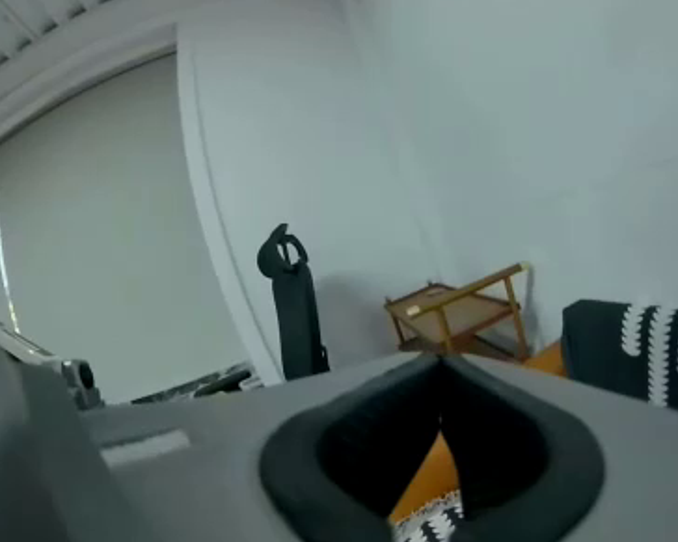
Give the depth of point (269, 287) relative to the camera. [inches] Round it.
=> ~53 in
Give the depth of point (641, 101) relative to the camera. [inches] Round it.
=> ~9 in
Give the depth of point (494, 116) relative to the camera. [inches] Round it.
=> ~23 in
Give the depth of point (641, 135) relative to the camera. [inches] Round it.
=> ~10 in
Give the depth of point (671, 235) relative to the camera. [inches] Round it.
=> ~10 in
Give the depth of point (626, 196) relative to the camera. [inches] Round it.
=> ~13 in
